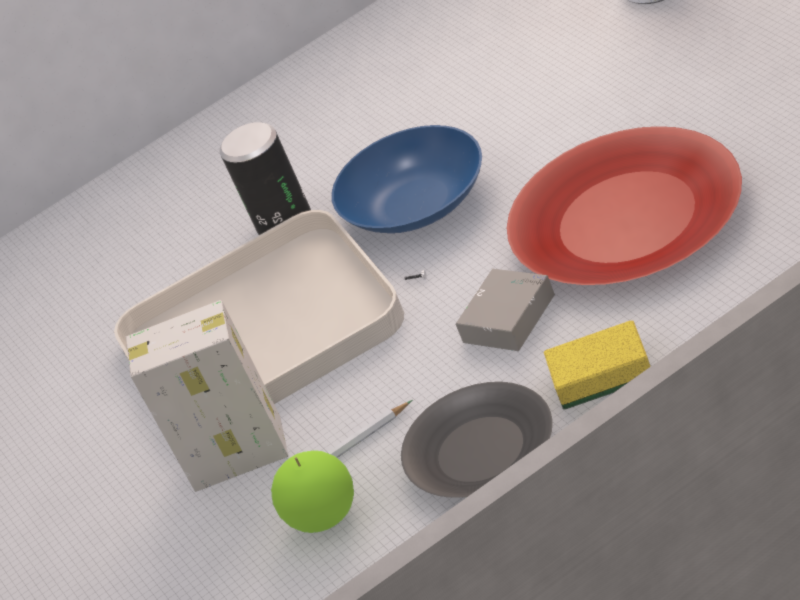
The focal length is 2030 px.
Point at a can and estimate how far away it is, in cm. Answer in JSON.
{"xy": [263, 175], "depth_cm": 220.7}
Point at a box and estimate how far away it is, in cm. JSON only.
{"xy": [206, 396], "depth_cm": 193.1}
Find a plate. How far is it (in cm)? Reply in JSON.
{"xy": [624, 205], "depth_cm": 211.3}
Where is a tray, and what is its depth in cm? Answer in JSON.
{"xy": [287, 301], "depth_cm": 217.6}
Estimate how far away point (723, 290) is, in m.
1.973
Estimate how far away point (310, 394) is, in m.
2.055
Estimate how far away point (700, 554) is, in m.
1.661
